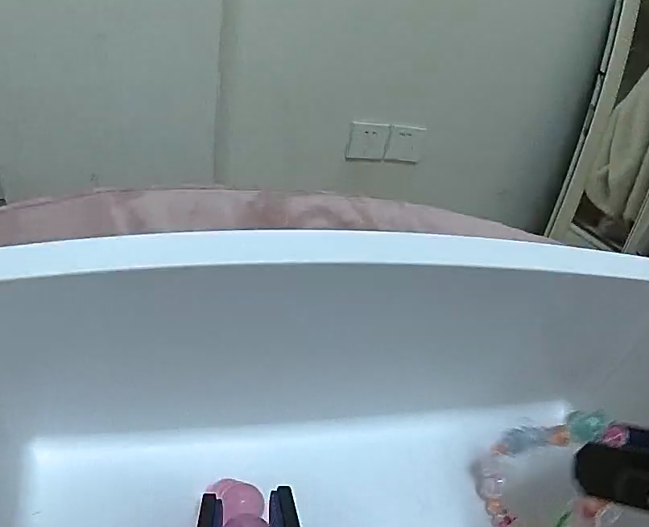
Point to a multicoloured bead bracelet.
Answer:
(541, 491)

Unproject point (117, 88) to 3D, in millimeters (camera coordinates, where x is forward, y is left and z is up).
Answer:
(706, 308, 294)

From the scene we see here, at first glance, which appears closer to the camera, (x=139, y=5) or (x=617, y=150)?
(x=139, y=5)

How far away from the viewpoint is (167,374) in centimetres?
16.2

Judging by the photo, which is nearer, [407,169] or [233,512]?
[233,512]

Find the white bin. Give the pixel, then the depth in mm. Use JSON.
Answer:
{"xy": [312, 253], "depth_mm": 145}

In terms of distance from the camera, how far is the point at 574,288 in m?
0.177

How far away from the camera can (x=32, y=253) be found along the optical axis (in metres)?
0.126

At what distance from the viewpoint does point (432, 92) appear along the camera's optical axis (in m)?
0.999

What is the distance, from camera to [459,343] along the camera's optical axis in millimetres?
186

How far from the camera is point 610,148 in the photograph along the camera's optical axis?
163.2 centimetres

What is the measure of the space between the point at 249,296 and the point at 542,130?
3.858 ft

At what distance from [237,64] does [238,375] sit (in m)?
0.799

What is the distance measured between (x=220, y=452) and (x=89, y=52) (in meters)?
0.688

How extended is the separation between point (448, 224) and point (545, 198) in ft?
3.534

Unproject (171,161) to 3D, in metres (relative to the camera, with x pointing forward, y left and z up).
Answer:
(0.826, 0.257, 0.187)

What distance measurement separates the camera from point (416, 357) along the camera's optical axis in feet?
0.612

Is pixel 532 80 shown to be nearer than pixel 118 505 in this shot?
No

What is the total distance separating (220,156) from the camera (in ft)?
3.176
